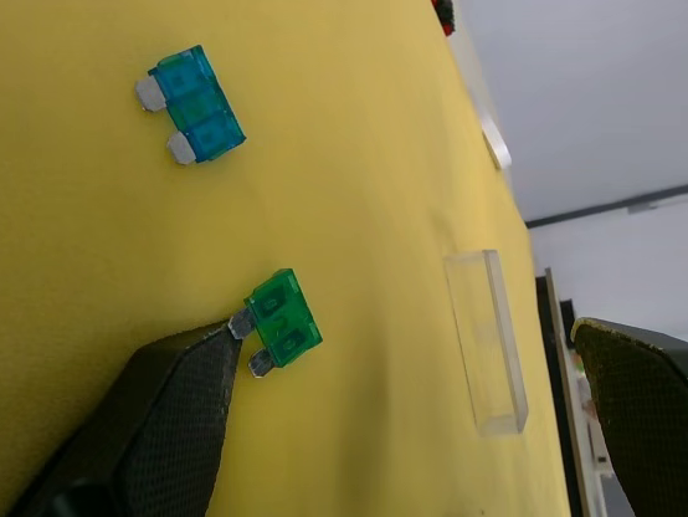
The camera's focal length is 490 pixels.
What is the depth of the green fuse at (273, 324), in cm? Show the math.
Real size ≈ 1.7 cm
Opposite edges: (255, 289), (293, 360)
Apparent size = √((293 − 255)² + (360 − 289)²) = 81 px
Depth = focal length × real size ÷ apparent size = 490 × 1.7 ÷ 81 = 10.3 cm
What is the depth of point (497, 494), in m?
0.253
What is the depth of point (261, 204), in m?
0.109
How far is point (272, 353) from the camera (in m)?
0.100
